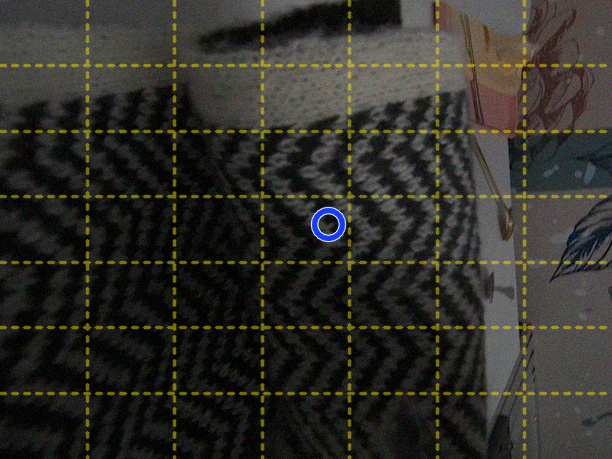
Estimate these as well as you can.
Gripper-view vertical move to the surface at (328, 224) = up
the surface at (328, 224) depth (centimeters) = 9
